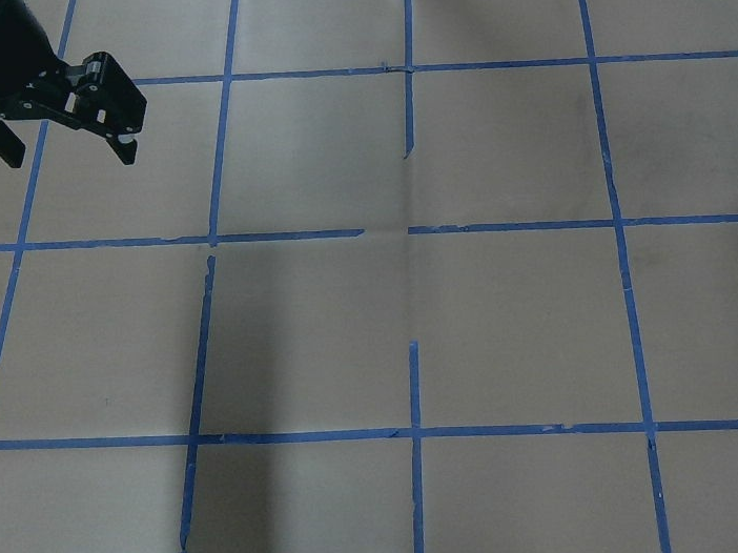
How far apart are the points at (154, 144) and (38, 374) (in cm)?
31.5
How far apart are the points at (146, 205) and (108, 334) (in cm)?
16.8
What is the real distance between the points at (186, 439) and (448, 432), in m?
0.28
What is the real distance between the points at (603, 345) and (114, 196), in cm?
62.2
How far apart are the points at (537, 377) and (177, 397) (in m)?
0.40
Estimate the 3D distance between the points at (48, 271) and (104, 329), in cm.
11.0
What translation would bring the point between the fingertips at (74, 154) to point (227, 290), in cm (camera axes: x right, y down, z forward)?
5.6, 12.7, 28.7
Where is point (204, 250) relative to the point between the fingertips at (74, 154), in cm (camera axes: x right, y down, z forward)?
2.3, 8.0, 30.9
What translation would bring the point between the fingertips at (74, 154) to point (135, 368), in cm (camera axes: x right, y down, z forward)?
-4.1, 21.3, 25.1
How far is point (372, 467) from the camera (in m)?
0.77
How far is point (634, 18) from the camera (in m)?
0.99
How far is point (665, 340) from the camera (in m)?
0.81
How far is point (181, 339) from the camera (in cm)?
84.7
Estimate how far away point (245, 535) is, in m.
0.75
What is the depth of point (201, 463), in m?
0.79
